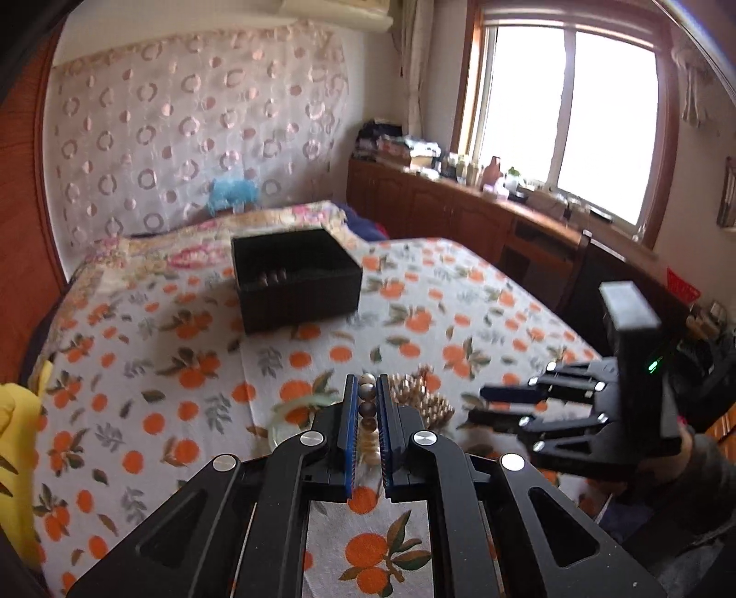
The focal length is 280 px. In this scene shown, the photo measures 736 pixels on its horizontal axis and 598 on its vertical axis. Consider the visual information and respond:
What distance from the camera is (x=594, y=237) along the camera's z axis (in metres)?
1.103

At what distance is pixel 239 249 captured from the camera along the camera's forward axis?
324 millimetres

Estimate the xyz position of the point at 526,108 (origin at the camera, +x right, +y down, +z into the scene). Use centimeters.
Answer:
(105.2, -135.3, 128.4)

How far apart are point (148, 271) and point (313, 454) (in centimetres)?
118.0

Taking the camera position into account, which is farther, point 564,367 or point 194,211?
point 194,211

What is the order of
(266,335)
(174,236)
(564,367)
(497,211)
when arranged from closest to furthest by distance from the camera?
(564,367)
(266,335)
(174,236)
(497,211)

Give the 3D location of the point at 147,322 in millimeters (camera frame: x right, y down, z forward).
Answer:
(-257, 11, 258)

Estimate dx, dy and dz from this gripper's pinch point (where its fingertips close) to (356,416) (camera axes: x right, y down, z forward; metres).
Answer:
(-0.004, 0.002, -0.034)

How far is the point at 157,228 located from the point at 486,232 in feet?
7.048

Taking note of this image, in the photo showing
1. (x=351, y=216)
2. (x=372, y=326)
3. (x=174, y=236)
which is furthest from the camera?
(x=351, y=216)

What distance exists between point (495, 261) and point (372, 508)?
1.419 meters

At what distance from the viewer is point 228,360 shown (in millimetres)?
240

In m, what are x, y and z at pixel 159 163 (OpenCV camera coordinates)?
(-1.400, -1.005, 1.324)

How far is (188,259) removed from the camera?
0.955 meters

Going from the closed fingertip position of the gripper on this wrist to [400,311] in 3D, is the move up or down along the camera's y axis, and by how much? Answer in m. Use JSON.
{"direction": "up", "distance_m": 0.036}

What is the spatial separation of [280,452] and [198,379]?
0.194m

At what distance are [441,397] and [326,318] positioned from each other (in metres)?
0.149

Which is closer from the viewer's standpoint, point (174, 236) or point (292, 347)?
point (292, 347)

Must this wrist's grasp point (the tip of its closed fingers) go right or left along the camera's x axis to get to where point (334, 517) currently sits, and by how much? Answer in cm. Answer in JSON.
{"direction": "left", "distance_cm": 2.1}

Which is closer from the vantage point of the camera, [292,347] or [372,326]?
[292,347]

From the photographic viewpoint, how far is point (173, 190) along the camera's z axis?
149.7 cm

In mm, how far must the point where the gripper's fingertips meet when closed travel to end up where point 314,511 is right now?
102

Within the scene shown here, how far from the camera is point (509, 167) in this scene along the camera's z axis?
1.389 m

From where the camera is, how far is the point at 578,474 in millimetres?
117

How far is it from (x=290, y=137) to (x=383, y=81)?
970mm

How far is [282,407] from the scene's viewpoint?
0.211 m

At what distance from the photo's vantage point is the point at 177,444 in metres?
0.163
